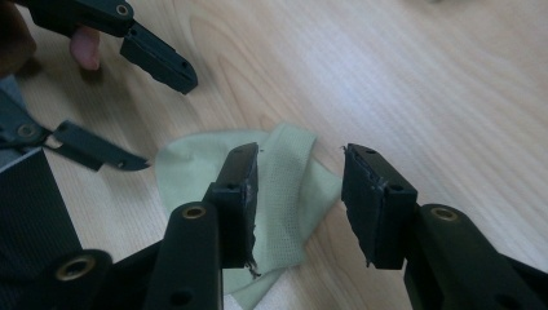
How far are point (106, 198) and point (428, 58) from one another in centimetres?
20.1

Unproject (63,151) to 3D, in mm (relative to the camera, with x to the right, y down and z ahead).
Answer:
(-90, -2, 119)

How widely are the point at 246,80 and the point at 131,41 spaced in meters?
0.064

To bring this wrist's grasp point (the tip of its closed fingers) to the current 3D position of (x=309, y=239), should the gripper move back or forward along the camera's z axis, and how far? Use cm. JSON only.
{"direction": "forward", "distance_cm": 3.0}

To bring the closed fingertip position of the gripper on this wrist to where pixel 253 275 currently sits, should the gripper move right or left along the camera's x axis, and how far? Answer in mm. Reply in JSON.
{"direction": "left", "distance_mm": 18}

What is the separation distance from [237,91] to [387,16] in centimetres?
10.1

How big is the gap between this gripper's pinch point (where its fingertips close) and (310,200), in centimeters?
4.0

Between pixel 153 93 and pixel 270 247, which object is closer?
pixel 270 247

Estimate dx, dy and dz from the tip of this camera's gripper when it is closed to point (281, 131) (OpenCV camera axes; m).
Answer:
(-0.004, -0.022, 0.042)

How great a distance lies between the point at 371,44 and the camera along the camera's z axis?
0.165 metres

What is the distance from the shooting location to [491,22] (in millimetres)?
159

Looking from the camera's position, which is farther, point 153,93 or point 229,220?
point 153,93

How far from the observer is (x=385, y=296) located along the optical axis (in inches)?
5.20

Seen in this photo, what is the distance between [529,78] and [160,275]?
196 millimetres

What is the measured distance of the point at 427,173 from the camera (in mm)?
144

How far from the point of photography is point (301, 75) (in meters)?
0.166

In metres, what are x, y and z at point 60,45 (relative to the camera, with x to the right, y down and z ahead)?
(-0.147, -0.076, 0.192)

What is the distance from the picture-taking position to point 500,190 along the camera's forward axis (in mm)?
137

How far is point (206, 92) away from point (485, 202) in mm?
161

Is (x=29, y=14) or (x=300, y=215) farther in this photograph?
(x=29, y=14)

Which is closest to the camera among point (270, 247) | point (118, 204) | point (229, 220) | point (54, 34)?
point (229, 220)

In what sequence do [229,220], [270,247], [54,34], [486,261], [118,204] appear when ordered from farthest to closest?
[54,34] → [118,204] → [270,247] → [229,220] → [486,261]

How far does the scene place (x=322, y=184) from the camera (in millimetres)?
149

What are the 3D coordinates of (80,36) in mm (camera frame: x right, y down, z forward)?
(-102, -63, 148)

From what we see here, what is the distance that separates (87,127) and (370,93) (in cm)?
17.2

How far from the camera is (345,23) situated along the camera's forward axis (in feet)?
0.560

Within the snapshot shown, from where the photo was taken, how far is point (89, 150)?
0.394ft
